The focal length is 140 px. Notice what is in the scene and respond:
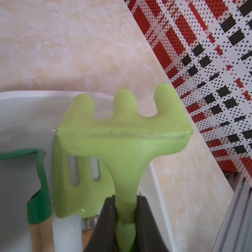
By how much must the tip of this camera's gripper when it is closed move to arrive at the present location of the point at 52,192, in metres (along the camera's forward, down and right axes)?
(0.060, 0.019, -0.080)

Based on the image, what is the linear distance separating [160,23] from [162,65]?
3.98 inches

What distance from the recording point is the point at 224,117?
0.354 meters

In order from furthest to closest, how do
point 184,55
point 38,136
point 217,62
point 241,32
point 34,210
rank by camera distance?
point 184,55
point 217,62
point 241,32
point 38,136
point 34,210

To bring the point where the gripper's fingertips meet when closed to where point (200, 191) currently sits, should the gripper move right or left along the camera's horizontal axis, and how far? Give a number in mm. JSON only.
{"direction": "right", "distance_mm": 145}

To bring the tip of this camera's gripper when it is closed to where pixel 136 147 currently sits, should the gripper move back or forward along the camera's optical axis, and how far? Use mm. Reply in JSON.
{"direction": "back", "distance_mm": 25}

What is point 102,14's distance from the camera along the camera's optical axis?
0.298m

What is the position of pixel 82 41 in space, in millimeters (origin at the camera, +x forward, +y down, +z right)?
(248, -141, -77)

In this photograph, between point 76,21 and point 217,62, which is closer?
point 76,21

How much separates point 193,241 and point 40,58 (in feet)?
1.169

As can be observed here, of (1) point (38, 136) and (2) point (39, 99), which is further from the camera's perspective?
(1) point (38, 136)

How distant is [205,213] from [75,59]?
0.345 meters

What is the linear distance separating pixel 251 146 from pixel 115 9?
437 mm

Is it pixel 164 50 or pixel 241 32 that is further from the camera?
pixel 164 50

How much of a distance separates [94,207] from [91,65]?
8.01 inches

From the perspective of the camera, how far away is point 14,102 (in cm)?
11.6

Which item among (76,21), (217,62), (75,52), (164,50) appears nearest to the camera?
(75,52)

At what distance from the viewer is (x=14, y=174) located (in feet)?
0.474

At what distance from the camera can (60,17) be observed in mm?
240

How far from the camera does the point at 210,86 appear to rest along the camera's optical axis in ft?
1.159

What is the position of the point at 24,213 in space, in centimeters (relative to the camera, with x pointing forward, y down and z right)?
(14.0, 8.1, -10.0)

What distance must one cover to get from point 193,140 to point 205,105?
0.385 feet

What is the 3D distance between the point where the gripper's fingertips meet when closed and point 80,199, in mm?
85

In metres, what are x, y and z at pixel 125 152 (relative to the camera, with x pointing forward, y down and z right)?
(0.071, 0.012, 0.000)

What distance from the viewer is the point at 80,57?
0.236m

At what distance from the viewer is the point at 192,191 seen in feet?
0.874

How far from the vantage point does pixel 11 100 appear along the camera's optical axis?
112 mm
